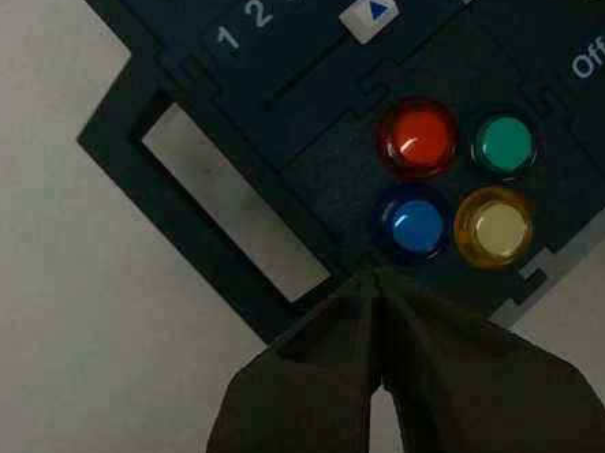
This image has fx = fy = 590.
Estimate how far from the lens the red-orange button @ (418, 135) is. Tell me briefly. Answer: 21.6 cm from the camera.
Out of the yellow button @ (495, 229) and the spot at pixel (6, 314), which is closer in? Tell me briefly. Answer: the yellow button @ (495, 229)
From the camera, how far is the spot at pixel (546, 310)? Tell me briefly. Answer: I'd say 32.1 cm.
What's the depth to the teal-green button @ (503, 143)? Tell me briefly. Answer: Maybe 21.9 cm.
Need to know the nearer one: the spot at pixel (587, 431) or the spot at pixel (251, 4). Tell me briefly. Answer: Looks like the spot at pixel (587, 431).
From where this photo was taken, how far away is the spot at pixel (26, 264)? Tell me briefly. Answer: Approximately 28.8 cm.
